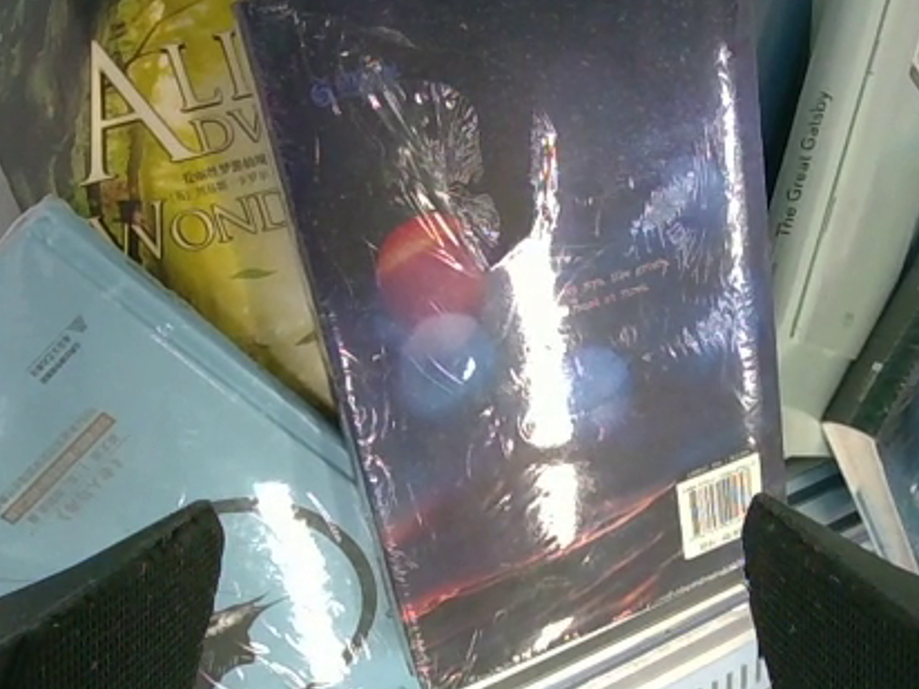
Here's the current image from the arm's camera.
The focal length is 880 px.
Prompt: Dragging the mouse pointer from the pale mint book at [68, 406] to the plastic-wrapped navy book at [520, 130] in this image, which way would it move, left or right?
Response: right

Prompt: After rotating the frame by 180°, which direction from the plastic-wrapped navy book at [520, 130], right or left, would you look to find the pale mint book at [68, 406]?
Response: right

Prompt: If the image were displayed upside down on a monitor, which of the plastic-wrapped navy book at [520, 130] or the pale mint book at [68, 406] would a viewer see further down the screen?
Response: the plastic-wrapped navy book

